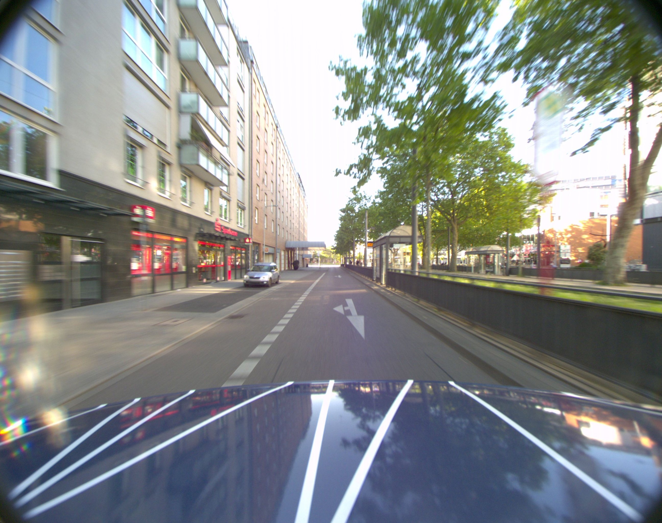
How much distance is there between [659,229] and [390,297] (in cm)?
4239

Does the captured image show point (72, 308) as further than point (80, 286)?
No

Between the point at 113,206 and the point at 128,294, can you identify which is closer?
the point at 113,206

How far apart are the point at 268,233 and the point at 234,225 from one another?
1101cm

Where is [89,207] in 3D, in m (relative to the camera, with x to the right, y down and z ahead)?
(-7.30, -1.69, 7.00)

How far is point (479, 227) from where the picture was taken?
49.6 metres

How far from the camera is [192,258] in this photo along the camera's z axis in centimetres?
1397

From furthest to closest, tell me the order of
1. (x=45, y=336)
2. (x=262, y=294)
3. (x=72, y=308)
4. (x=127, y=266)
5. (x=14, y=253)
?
1. (x=262, y=294)
2. (x=127, y=266)
3. (x=72, y=308)
4. (x=14, y=253)
5. (x=45, y=336)

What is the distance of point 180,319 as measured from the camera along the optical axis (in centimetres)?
713

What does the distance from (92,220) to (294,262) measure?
129ft

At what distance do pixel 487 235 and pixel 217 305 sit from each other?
54.9 meters

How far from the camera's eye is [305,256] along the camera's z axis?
7064 centimetres

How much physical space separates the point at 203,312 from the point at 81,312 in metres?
3.76

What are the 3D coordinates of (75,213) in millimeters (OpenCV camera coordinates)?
(-8241, -1635, 7453)

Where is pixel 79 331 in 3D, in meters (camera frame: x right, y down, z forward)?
(-6.16, 1.63, 5.66)

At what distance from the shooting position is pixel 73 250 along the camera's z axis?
7.42 m

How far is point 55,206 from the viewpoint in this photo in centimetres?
661

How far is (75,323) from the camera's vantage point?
634cm

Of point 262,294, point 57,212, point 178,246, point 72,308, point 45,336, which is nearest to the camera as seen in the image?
point 45,336

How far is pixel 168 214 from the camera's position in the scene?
1182 cm

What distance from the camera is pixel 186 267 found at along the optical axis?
44.1 feet

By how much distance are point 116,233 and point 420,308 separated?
11378 mm

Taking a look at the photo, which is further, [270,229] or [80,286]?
[270,229]
